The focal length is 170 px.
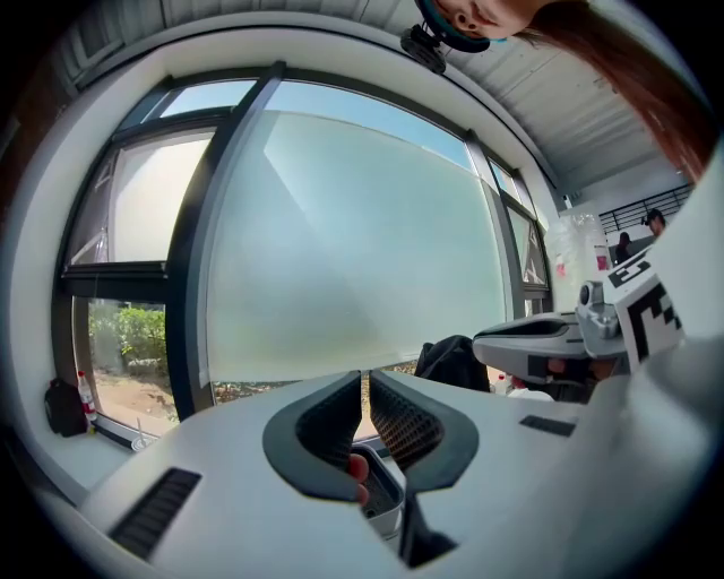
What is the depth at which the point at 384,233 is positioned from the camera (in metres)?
0.70

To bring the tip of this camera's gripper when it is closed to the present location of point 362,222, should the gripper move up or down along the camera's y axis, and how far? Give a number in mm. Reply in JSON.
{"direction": "up", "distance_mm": 320}

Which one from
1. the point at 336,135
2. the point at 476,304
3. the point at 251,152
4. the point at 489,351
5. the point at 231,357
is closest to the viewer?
the point at 489,351

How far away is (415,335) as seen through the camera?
68.5 centimetres

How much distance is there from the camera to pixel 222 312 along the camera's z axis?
1.510 feet

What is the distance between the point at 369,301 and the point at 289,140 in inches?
32.09

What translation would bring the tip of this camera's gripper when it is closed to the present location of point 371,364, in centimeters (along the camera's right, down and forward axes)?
(2.6, 23.6, 49.1)

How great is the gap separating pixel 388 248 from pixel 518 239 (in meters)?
1.37

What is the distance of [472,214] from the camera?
954 millimetres

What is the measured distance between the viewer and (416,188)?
807 mm

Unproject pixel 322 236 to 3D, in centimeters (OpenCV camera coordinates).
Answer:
(-14.7, -18.7, 61.0)

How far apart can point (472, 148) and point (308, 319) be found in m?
1.85

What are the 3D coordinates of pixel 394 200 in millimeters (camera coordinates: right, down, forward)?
(148, -405, 742)

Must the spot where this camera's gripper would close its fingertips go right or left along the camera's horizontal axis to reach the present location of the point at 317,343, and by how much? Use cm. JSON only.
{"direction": "left", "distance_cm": 16.0}

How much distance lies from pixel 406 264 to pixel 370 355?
405mm

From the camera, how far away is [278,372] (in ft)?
1.62

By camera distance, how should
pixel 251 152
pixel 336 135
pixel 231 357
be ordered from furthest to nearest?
pixel 336 135 → pixel 251 152 → pixel 231 357

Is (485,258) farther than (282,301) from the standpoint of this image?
Yes

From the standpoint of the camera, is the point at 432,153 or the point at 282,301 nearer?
the point at 282,301

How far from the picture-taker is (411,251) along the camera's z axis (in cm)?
73.5

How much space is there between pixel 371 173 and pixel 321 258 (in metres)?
0.49

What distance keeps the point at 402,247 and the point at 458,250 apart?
377 mm

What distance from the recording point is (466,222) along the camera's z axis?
916 millimetres

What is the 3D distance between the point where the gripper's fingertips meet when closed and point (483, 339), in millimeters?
105

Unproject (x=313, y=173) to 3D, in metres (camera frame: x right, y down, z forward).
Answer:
(-0.205, -0.479, 0.627)

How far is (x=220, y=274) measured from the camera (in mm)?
473

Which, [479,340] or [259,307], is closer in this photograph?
[479,340]
